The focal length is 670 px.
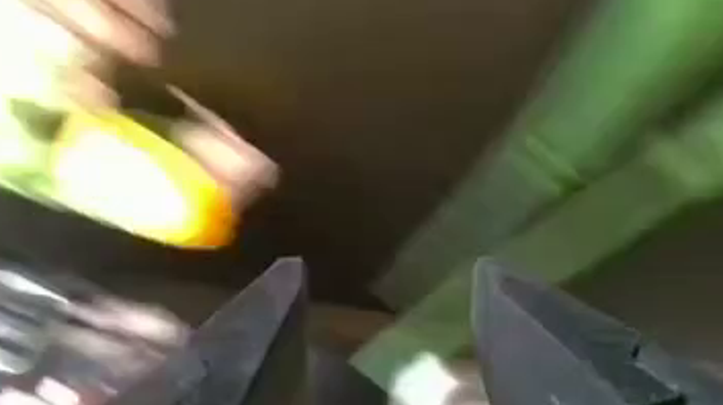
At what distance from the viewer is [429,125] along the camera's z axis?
0.682 ft

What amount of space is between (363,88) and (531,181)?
0.062 m

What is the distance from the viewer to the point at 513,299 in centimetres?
8.9

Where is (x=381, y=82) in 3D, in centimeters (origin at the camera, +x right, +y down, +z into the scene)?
(0.6, -3.6, 19.9)

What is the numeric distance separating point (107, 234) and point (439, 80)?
0.570ft

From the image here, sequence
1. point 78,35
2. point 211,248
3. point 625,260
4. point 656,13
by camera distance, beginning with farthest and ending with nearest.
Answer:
point 211,248 > point 625,260 > point 78,35 > point 656,13

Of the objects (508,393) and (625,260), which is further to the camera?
(625,260)

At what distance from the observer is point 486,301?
98mm

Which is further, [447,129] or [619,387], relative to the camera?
[447,129]

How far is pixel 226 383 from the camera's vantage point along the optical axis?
2.54 inches

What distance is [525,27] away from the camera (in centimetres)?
17.5

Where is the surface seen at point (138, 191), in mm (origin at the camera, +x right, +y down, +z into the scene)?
(-73, -4, 214)

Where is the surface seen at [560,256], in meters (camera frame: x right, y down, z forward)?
(0.070, 0.019, 0.239)

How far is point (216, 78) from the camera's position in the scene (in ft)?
0.701

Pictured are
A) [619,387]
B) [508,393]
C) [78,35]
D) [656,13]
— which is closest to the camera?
[619,387]

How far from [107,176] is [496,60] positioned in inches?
4.96

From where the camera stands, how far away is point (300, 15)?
18.8 cm

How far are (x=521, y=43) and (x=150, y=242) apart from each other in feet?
0.601

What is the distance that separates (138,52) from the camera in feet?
0.689

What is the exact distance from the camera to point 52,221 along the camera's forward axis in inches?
11.60

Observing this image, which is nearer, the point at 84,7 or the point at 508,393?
the point at 508,393

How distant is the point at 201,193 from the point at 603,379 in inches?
6.80

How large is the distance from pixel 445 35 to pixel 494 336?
10.9 cm
